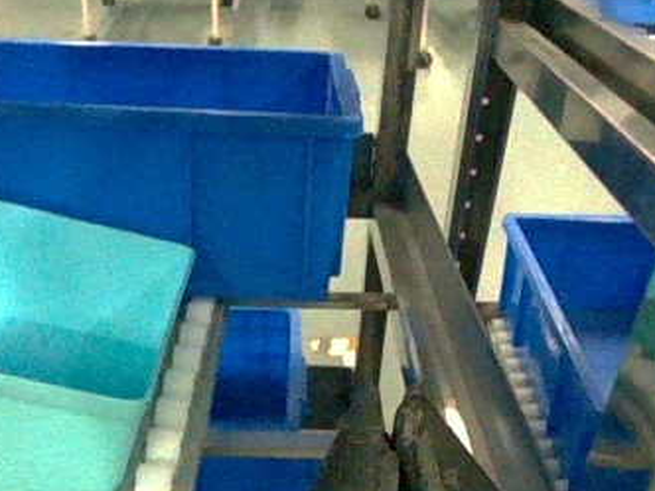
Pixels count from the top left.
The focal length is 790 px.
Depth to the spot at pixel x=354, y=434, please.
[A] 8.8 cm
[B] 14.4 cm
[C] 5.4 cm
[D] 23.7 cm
A
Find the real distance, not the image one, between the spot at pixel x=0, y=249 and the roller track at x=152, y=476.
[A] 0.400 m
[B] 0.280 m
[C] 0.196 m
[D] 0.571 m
B
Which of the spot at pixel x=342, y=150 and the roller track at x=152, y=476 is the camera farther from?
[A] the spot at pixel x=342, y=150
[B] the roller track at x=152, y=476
A
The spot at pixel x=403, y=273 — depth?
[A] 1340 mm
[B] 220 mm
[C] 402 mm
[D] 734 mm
D
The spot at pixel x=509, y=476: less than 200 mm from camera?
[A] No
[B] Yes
A
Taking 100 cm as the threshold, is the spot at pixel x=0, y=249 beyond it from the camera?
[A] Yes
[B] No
B
